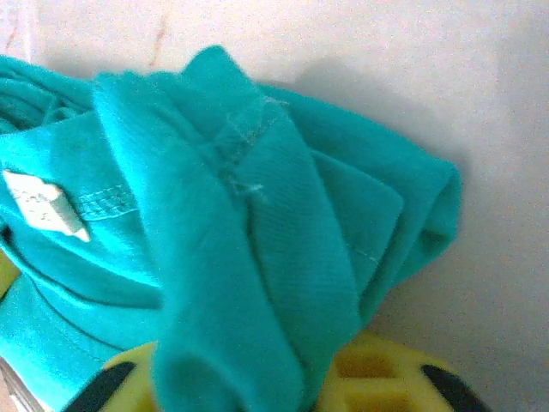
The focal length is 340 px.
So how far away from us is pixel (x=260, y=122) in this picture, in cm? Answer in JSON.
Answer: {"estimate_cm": 6.8}
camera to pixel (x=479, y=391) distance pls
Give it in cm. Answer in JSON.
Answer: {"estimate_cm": 7.4}
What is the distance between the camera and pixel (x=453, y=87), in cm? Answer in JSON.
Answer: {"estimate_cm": 6.2}
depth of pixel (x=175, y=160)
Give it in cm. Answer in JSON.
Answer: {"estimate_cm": 6.5}
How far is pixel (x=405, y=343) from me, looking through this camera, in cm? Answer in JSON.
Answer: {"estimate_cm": 8.2}
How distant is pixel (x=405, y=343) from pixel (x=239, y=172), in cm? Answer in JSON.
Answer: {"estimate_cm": 5.9}
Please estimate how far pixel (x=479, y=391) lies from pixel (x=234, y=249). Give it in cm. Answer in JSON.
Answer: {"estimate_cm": 6.4}
